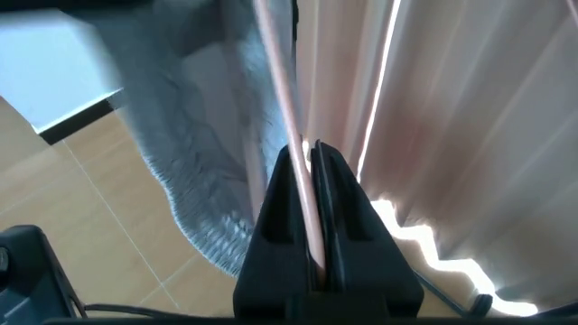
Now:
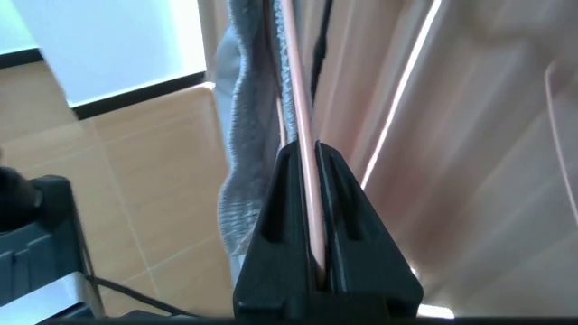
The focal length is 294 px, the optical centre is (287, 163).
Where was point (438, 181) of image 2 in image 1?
[444, 134]
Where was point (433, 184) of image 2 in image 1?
[440, 138]
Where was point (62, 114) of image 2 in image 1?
[30, 143]
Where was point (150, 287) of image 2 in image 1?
[167, 302]
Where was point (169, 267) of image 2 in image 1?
[182, 277]
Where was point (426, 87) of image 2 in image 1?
[418, 33]
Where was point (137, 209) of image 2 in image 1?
[135, 225]
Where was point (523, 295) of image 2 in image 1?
[550, 233]
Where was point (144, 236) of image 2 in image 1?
[149, 252]
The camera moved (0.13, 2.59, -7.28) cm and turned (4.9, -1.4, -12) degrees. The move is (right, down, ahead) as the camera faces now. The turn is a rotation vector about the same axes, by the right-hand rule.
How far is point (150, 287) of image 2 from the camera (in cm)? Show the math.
Match in image 1: (167, 302)
Lens distortion: small
Corrected for the turn = (167, 302) rotated by (-4.9, 1.4, 12) degrees = (141, 303)
Shift in y = 303 - 287 = 16 px
Pixels from centre = 303 - 163 = 140 px
Depth = (focal length * move down - pixels from centre * move ahead) / shift = (294 * 2.59 - 140 * (-7.28)) / 16 = (761.46 - (-1019.2)) / 16 = 1780.66 / 16 = 111.3 cm
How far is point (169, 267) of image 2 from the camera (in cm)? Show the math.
Match in image 1: (182, 277)
Lens distortion: small
Corrected for the turn = (182, 277) rotated by (-4.9, 1.4, 12) degrees = (162, 281)
Shift in y = 281 - 267 = 14 px
Pixels from centre = 281 - 163 = 118 px
Depth = (focal length * move down - pixels from centre * move ahead) / shift = (294 * 2.59 - 118 * (-7.28)) / 14 = (761.46 - (-859.04)) / 14 = 1620.5 / 14 = 115.8 cm
